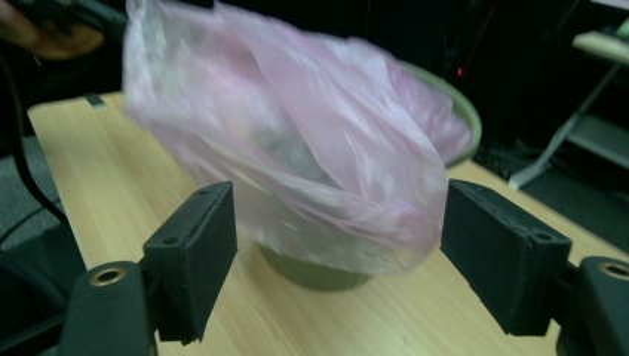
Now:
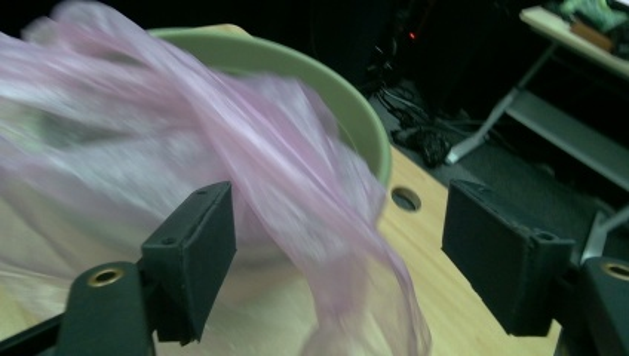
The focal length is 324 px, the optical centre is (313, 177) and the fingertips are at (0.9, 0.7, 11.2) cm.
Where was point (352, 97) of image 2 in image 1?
[429, 81]
